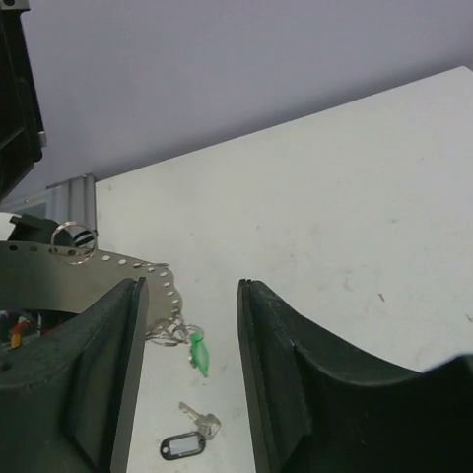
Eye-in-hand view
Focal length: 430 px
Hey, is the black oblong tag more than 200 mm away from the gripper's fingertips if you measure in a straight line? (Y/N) Y
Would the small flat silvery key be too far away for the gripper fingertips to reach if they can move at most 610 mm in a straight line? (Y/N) N
